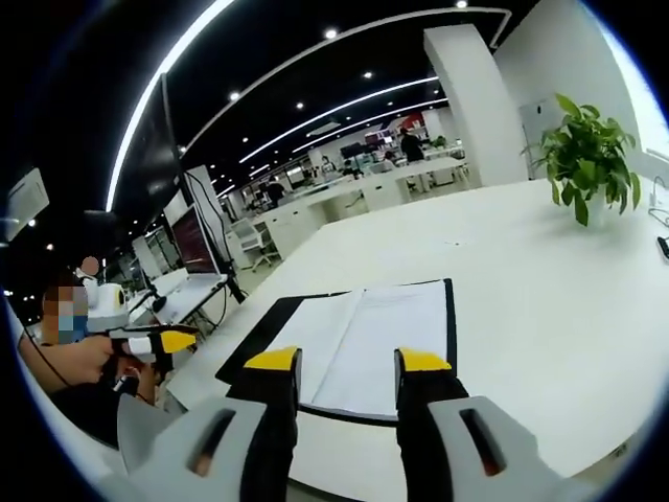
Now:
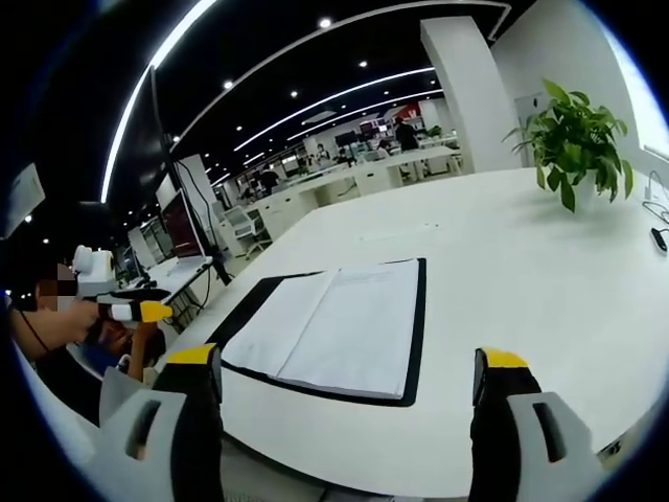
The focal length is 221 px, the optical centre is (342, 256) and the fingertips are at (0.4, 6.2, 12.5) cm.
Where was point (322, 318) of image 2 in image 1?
[354, 342]
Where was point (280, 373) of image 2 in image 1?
[315, 401]
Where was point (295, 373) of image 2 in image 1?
[331, 400]
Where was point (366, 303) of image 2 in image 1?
[398, 326]
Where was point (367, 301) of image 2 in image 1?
[399, 324]
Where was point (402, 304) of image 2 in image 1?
[433, 326]
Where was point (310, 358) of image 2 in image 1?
[347, 384]
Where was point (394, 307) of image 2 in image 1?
[427, 330]
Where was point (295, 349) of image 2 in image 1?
[328, 374]
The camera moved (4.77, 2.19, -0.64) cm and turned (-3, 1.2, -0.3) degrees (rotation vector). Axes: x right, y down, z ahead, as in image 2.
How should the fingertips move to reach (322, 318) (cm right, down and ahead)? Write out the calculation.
In image 1: (354, 342)
Lens distortion: small
Corrected for the turn = (354, 342) rotated by (3, -1.2, 0.3) degrees = (349, 329)
Parallax in x = 349 - 322 = 27 px
Pixels from centre = 349 - 342 = 7 px
Depth = (focal length × move right - pixels from centre × move ahead) / parallax = (221 × 4.77 - 7 × (-0.64)) / 27 = (1054.17 - (-4.48)) / 27 = 1058.65 / 27 = 39.2 cm
Right of the camera ≈ -3.7 cm
Down from the camera ≈ 11.4 cm
Offset = (right, down, depth) - fingertips = (-3.7, 11.4, 39.2) - (0.4, 6.2, 12.5) = (-4.1, 5.2, 26.7) cm
Between the fingers? no
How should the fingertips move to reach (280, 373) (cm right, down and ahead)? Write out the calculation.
In image 1: (315, 401)
Lens distortion: too large to triangulate
Estimated depth ≈ 29.4 cm
Right of the camera ≈ -9.5 cm
Down from the camera ≈ 18.0 cm
Offset = (right, down, depth) - fingertips = (-9.5, 18.0, 29.4) - (0.4, 6.2, 12.5) = (-9.9, 11.8, 16.9) cm
Between the fingers? no
